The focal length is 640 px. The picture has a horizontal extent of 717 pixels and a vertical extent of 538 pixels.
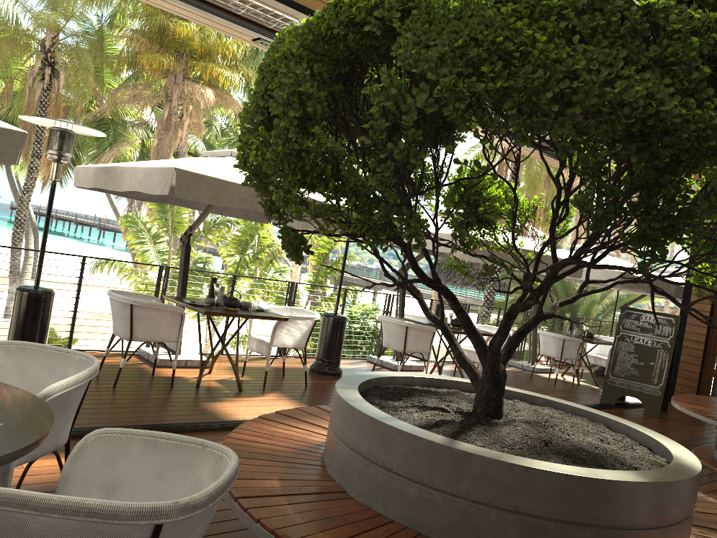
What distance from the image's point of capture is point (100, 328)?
64.7 feet

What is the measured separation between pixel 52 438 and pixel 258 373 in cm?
436

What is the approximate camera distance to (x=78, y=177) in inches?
250

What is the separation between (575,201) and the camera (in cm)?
166

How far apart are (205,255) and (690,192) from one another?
520 inches

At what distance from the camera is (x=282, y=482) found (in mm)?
2538

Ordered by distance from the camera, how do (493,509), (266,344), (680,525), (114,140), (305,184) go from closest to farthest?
1. (305,184)
2. (493,509)
3. (680,525)
4. (266,344)
5. (114,140)

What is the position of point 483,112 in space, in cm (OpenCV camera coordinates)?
(33, -41, 165)

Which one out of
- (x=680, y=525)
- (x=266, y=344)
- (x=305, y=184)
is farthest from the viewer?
(x=266, y=344)

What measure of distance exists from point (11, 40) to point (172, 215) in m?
9.93

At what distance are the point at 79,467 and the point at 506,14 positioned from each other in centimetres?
190

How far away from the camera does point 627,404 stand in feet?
29.6

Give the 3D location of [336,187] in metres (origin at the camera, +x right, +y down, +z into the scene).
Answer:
(-0.07, -0.26, 2.05)

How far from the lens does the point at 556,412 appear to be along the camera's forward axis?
337 cm

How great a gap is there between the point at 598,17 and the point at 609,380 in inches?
323

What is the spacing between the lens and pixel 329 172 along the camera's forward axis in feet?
6.33

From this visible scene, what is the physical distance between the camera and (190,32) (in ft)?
62.3

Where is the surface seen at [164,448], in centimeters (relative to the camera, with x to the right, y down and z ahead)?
(-64, 59, 211)

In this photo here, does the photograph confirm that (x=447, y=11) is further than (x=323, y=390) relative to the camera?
No

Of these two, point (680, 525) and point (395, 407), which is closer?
point (680, 525)

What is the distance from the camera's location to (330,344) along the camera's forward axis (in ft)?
24.8

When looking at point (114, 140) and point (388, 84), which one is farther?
point (114, 140)

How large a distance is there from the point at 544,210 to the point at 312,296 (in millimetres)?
36994
